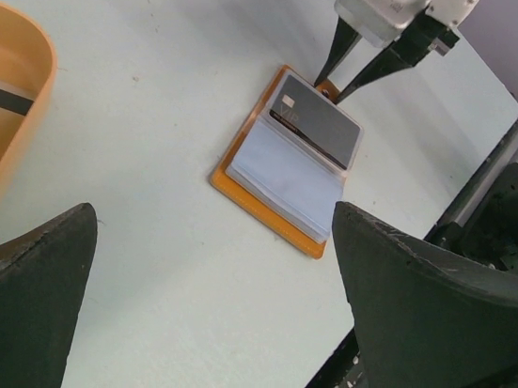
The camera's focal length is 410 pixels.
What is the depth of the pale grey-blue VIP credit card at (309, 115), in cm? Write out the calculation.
Physical size ≈ 8.7 cm
Endpoints: (277, 91), (353, 148)
Apparent size = √((353 − 277)² + (148 − 91)²) = 95 px
Distance from the camera = focal length × physical size / apparent size = 410 × 8.7 / 95 = 37.5 cm
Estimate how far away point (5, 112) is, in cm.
24.9
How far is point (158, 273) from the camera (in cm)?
25.5
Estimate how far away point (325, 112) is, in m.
0.365
